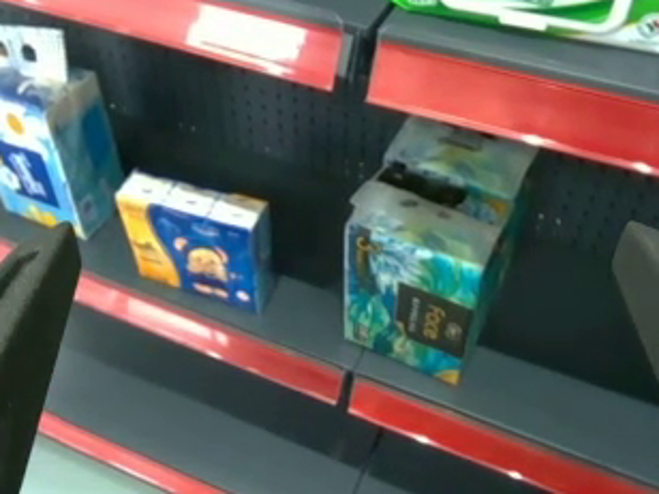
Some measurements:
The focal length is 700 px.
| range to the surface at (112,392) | 109.0 cm |
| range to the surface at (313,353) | 74.6 cm |
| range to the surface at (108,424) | 105.5 cm |
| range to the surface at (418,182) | 65.3 cm |
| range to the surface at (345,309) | 71.7 cm |
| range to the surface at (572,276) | 82.8 cm |
